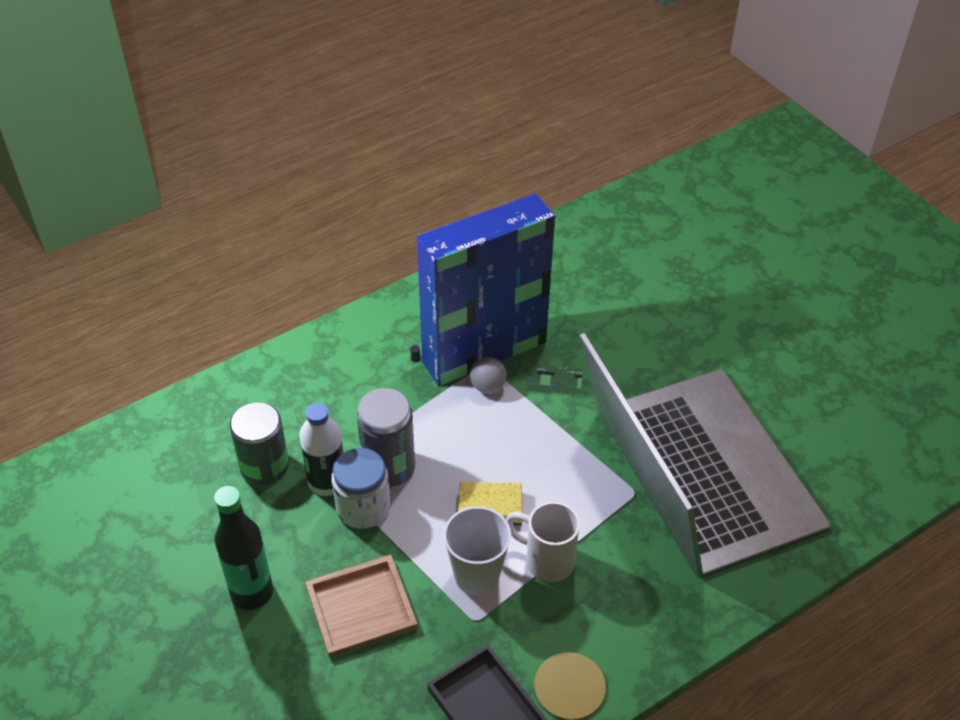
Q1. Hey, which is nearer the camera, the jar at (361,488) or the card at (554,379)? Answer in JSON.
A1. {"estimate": "jar"}

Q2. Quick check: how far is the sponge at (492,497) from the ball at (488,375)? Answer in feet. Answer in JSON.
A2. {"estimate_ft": 0.7}

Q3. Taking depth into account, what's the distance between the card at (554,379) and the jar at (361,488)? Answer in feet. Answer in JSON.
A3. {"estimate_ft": 1.3}

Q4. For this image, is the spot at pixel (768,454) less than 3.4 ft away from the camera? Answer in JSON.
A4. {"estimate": false}

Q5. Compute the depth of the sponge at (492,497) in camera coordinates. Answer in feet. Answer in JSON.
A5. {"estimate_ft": 5.8}

